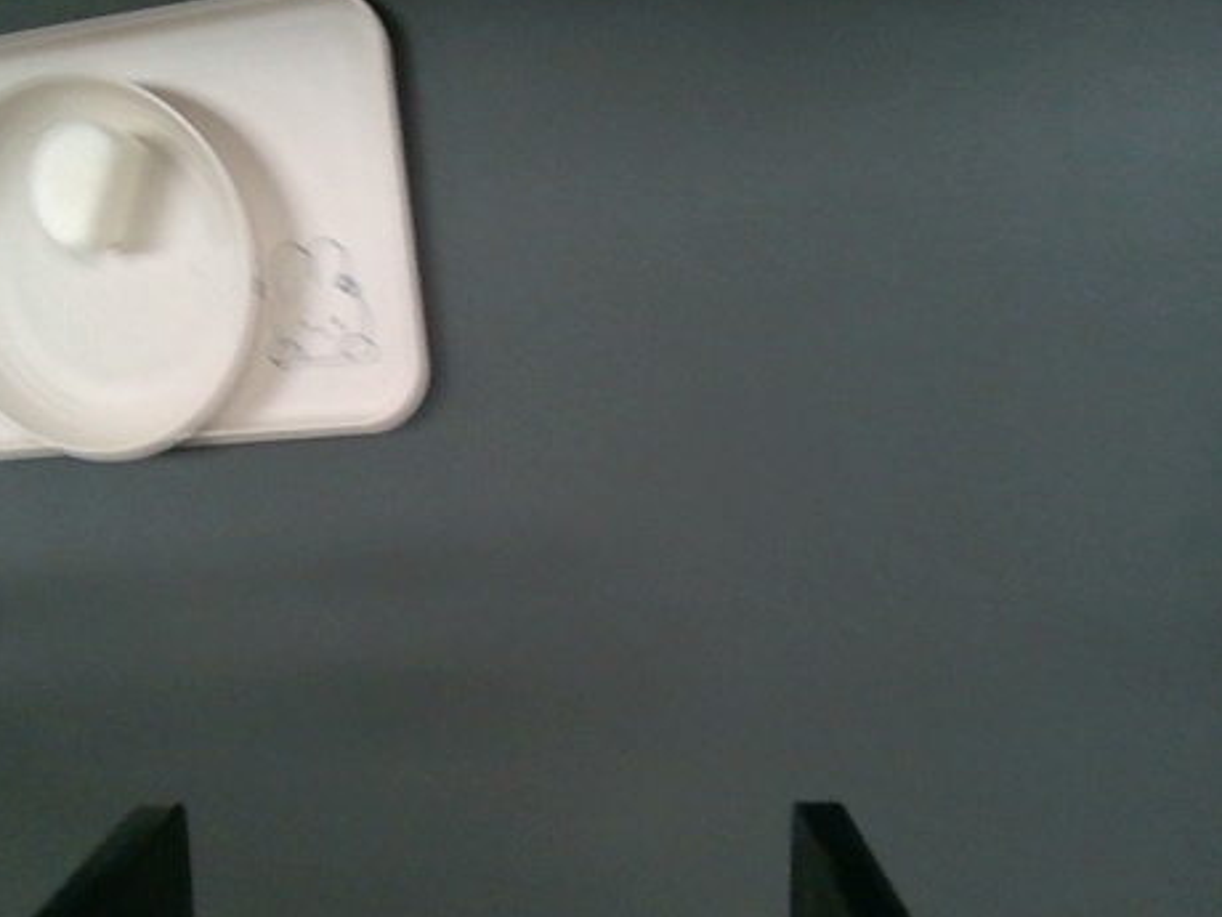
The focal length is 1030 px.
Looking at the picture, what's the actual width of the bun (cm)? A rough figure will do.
5
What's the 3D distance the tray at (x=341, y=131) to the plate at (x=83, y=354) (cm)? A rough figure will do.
19
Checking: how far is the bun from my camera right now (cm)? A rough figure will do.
53
